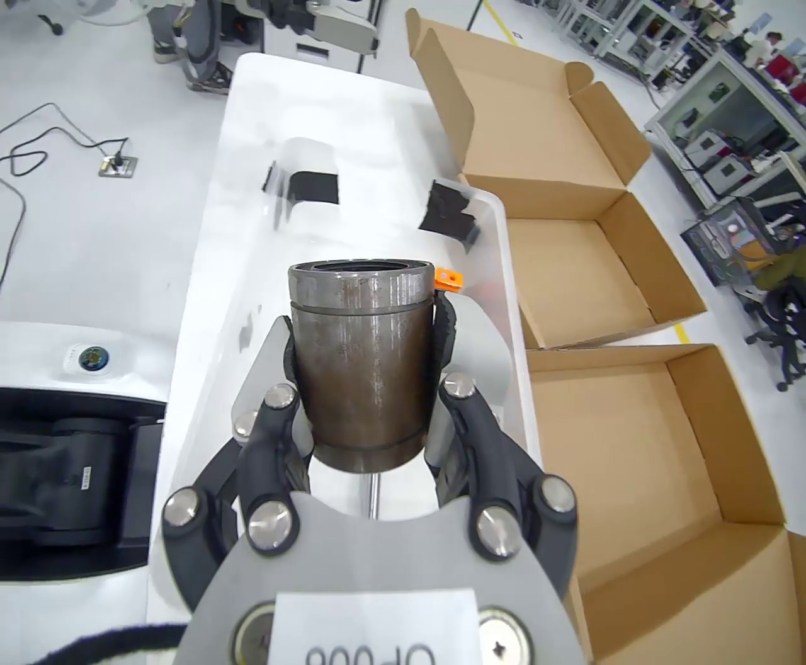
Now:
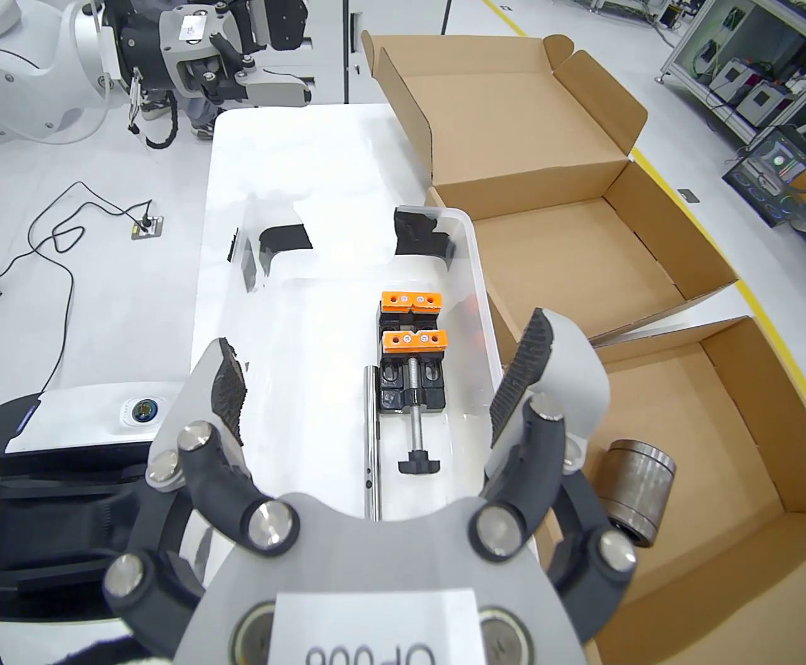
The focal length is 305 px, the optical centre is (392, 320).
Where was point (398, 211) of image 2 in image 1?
[436, 184]
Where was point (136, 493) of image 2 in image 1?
[69, 448]
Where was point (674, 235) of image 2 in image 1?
[655, 265]
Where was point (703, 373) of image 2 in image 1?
[665, 389]
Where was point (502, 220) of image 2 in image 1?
[510, 222]
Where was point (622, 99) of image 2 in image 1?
[631, 136]
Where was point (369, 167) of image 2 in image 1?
[392, 144]
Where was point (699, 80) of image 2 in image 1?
[676, 143]
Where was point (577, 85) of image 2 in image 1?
[591, 115]
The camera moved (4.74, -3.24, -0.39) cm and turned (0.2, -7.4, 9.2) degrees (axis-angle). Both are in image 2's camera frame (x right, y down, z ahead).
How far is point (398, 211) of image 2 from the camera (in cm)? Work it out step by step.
Match in image 1: (436, 184)
Lens distortion: small
With the camera's turn undone = (436, 184) rotated by (-0.2, 7.4, -9.2) degrees = (454, 174)
Parallax in x = 454 − 398 = 56 px
Pixels from centre = 454 − 392 = 62 px
Depth = (focal length × move right − pixels from centre × move ahead) / parallax = (305 × 4.74 − 62 × (-0.39)) / 56 = (1445.7 − (-24.18)) / 56 = 1469.88 / 56 = 26.2 cm
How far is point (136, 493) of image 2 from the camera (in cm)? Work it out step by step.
Match in image 1: (69, 448)
Lens distortion: too large to triangulate
Estimated depth ≈ 59.9 cm
